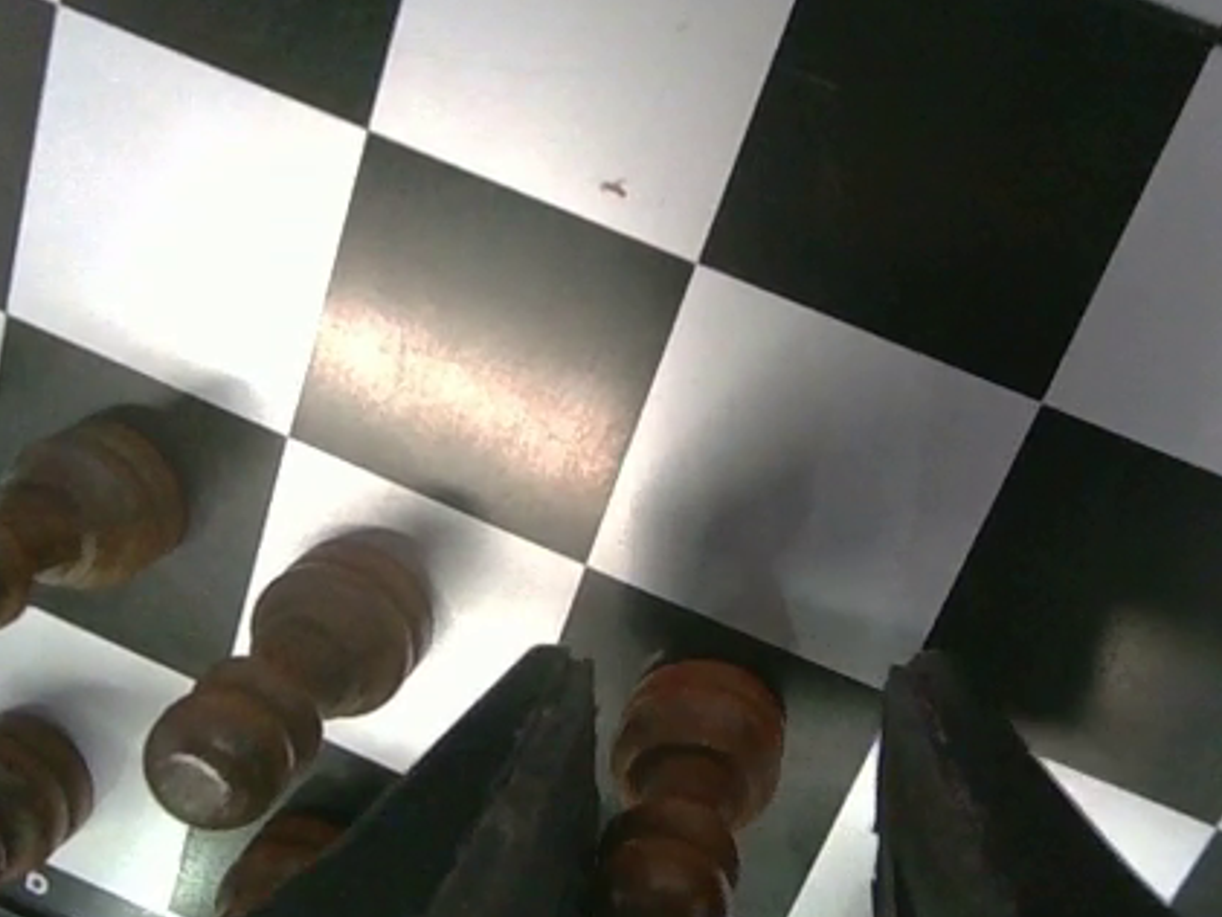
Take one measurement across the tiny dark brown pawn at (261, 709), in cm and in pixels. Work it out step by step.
Actual size: about 2.9 cm
Edges: (165, 806), (407, 564)
Size in pixels = sqrt((407 - 165)^2 + (806 - 564)^2) = 342 px
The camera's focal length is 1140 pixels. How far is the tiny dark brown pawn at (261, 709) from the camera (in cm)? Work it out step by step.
Distance = focal length * actual size / size in pixels = 1140 * 2.9 / 342 = 9.7 cm
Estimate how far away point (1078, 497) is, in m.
0.10
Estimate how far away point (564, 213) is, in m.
0.10
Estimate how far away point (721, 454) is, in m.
0.10
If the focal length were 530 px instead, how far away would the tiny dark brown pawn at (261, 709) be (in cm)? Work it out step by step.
Distance = focal length * actual size / size in pixels = 530 * 2.9 / 342 = 4.5 cm
